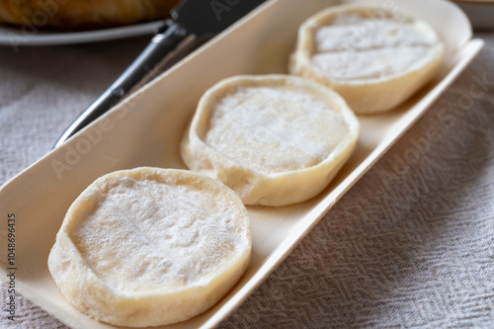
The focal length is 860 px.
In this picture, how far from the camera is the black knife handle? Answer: 13.3 inches.
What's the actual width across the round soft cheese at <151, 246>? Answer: 2.5 inches.
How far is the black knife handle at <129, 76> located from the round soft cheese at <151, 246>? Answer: 3.8 inches.
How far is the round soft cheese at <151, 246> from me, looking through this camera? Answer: 10.5 inches.
